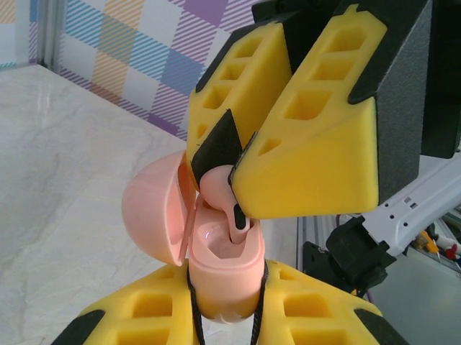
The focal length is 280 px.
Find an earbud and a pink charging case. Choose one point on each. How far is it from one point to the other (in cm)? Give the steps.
Earbud: pixel (218, 188), depth ≈ 8.1 cm
Pink charging case: pixel (223, 277), depth ≈ 6.9 cm
Gap across the image ≈ 2.1 cm
Depth gap = 8.1 - 6.9 = 1.2 cm
Straight-line distance = √(gap across the image² + depth gap²) = √(2.1² + 1.2²) = 2.4 cm
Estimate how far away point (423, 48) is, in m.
0.070
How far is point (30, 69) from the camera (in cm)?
64.1
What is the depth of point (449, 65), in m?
0.094
